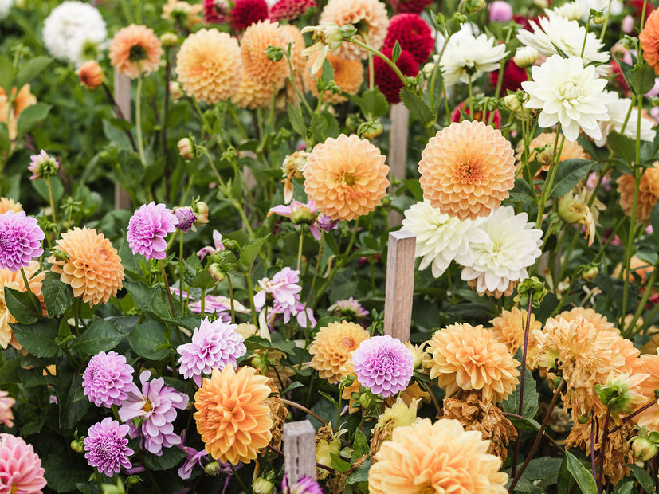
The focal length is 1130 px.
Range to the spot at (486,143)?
129cm.
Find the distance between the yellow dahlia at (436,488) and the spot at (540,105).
56cm.
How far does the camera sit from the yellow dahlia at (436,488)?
104cm.
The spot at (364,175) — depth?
135cm.
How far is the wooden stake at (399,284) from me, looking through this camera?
128cm.
